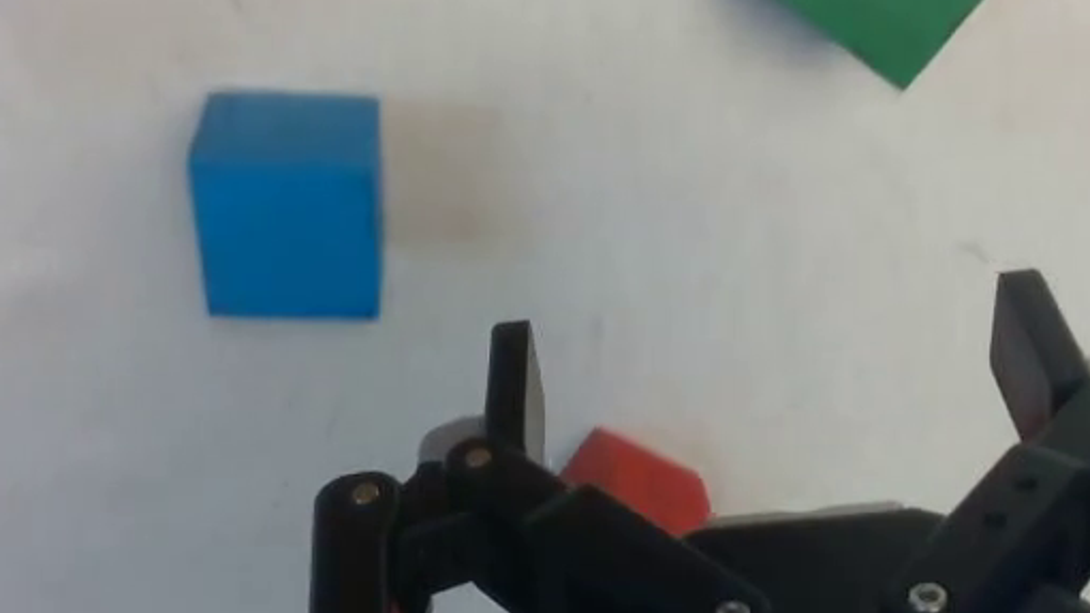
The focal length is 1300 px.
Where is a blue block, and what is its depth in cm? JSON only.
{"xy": [283, 163], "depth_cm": 35.3}
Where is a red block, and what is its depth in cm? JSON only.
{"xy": [644, 479], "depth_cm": 47.6}
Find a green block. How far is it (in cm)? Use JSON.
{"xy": [894, 13], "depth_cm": 33.6}
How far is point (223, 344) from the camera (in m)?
0.444
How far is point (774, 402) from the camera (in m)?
0.484
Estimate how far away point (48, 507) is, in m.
0.480
